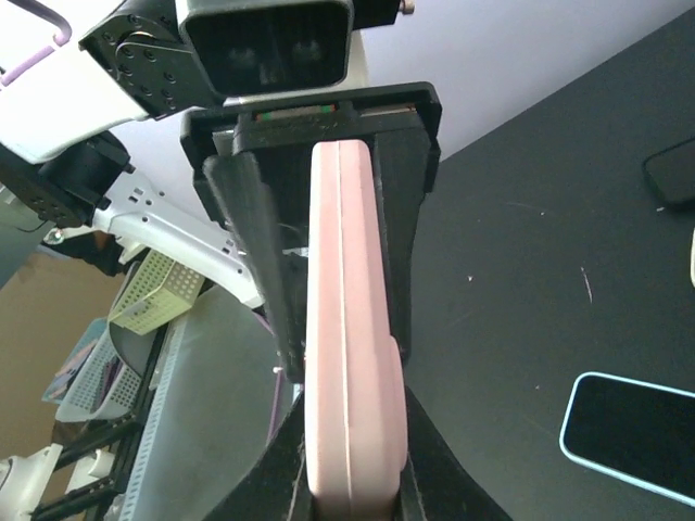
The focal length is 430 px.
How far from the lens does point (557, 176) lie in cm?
51.8

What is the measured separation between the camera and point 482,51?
59.9cm

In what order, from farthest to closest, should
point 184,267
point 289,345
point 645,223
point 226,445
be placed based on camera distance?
point 184,267 → point 226,445 → point 645,223 → point 289,345

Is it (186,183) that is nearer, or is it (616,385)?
(616,385)

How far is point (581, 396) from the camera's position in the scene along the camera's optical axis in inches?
13.97

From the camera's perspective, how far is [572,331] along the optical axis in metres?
0.400

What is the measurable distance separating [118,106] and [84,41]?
4.6 centimetres

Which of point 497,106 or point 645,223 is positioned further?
point 497,106

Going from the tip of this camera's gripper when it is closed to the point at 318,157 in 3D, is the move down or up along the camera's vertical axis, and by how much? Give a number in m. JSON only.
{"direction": "up", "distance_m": 0.060}

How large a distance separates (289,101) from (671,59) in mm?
576

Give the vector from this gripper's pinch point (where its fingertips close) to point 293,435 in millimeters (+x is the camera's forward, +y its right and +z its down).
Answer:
(-24, -11, -4)

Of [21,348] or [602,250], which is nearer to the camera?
[602,250]

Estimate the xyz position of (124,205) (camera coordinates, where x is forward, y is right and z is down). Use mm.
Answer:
(413, -214, -55)

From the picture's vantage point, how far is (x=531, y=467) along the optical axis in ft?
1.174

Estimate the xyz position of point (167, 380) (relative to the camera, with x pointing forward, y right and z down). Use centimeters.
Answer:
(83.3, -34.5, 23.4)

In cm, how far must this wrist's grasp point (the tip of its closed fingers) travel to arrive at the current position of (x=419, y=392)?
39.9

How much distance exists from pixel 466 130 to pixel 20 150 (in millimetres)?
589

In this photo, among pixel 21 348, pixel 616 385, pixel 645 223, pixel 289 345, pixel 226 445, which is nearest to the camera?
pixel 289 345

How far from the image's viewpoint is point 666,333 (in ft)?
1.150

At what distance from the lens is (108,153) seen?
41.4 centimetres

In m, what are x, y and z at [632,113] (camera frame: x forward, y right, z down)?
(0.500, 0.345, -0.177)

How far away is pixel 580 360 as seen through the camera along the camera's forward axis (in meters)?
0.381

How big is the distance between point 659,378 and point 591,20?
48.9cm

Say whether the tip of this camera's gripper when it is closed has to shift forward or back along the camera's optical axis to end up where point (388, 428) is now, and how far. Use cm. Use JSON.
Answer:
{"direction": "back", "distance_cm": 2.7}

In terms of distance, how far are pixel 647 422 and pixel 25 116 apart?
52.0 centimetres

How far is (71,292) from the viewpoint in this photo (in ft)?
9.879

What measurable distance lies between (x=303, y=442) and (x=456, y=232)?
526mm
